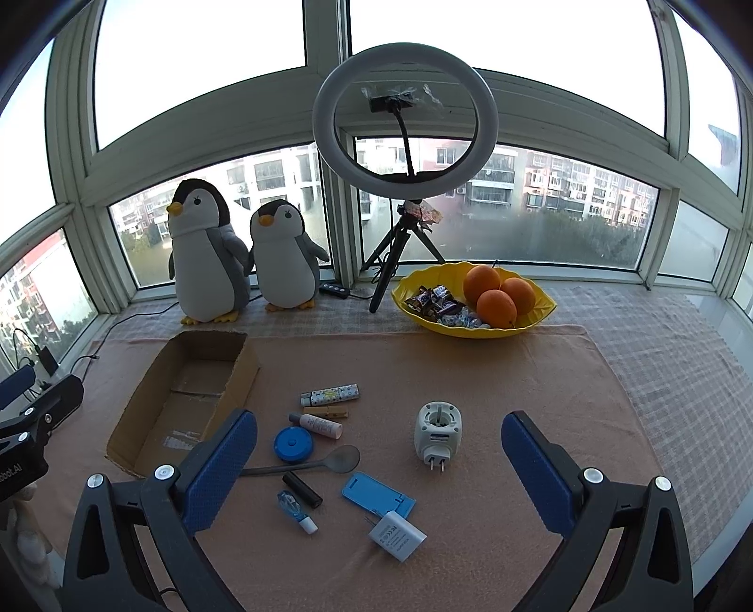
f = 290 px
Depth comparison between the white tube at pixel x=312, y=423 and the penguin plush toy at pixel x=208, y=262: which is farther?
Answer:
the penguin plush toy
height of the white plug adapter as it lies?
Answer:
about 0.050 metres
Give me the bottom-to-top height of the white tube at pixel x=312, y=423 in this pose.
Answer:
about 0.020 metres
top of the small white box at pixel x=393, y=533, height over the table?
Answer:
about 0.031 metres
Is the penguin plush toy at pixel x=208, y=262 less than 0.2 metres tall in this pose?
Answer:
nope
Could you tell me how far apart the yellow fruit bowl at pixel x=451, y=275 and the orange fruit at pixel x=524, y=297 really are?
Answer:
about 0.155 metres
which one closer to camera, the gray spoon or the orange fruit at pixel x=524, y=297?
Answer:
the gray spoon
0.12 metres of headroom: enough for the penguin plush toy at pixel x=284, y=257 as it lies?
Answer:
nope
